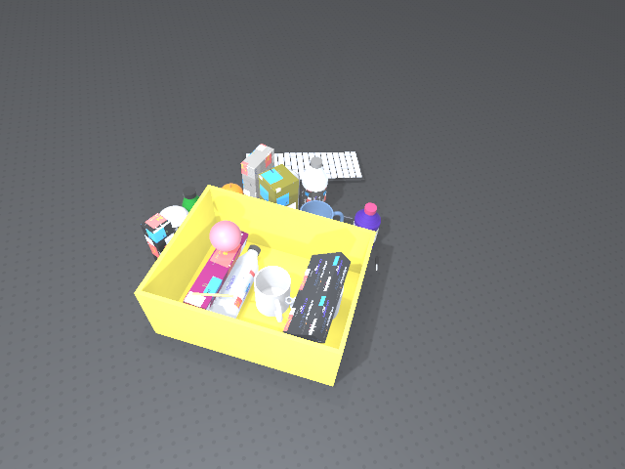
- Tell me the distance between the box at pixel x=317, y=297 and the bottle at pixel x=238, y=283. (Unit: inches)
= 8.4
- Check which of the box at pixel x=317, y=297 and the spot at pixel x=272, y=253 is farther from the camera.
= spot at pixel x=272, y=253
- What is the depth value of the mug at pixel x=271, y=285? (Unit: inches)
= 39.6
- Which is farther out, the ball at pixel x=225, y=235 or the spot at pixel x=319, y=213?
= spot at pixel x=319, y=213
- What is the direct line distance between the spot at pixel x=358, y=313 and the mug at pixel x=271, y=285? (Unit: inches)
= 8.6
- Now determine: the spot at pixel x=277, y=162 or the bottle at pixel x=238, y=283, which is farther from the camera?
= spot at pixel x=277, y=162
